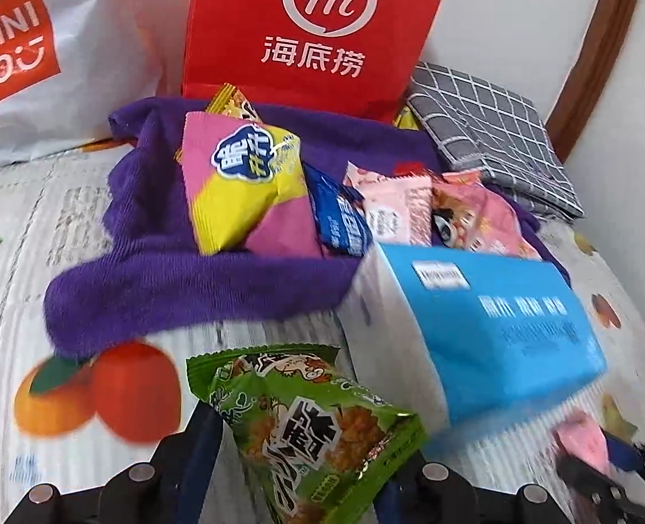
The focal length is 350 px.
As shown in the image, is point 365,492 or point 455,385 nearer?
point 365,492

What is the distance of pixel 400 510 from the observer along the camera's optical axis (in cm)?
6.3

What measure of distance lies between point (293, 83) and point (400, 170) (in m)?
0.128

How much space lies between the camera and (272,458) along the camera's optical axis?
8.7 cm

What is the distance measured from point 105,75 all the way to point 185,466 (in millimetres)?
287

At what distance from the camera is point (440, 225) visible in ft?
0.882

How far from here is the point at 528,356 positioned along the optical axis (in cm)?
13.4

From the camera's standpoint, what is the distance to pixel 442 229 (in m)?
0.269

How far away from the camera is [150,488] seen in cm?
6.0

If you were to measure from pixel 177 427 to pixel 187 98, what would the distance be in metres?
0.271

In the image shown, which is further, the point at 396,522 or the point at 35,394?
the point at 35,394

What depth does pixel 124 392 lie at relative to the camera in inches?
5.01

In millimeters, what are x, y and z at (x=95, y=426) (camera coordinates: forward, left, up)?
(112, 94, -66)

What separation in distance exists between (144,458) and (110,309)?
66 mm

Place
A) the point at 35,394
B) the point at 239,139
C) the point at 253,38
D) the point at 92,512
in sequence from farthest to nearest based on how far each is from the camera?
the point at 253,38
the point at 239,139
the point at 35,394
the point at 92,512

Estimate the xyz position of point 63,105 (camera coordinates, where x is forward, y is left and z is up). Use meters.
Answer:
(0.205, 0.199, 0.137)

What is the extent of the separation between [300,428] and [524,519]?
2.44 inches

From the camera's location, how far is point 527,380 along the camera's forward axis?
0.125 metres

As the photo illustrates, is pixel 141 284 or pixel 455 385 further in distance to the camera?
pixel 141 284

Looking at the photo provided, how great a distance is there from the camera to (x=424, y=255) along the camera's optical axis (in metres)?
0.156

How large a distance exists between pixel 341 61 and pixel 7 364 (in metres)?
0.346

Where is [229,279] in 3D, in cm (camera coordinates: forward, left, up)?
(15.0, 4.0, -0.7)

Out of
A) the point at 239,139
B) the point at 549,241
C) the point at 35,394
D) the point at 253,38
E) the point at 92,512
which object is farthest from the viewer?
the point at 549,241
